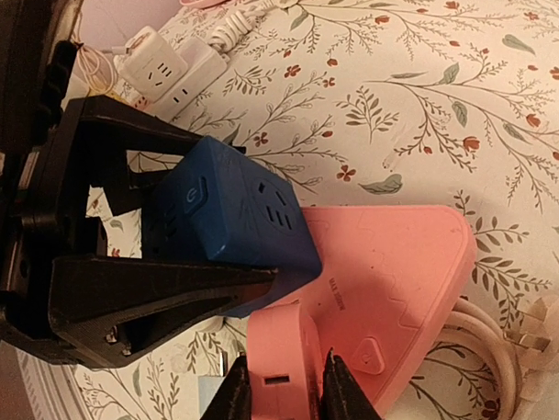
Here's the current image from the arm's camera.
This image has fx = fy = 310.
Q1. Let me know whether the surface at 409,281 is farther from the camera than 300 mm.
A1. no

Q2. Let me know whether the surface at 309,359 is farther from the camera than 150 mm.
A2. no

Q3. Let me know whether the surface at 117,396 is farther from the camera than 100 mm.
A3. yes

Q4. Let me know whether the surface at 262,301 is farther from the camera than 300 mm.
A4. no

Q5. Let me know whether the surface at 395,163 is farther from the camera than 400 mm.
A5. no

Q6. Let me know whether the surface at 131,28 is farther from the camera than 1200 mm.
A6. no

